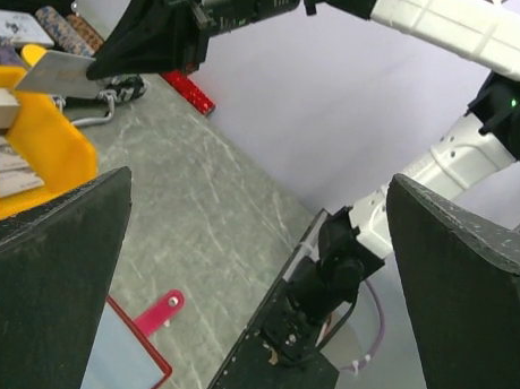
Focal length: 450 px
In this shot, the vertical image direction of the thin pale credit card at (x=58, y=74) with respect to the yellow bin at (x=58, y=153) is up.
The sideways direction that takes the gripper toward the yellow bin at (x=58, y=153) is left.
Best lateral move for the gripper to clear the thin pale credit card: right.
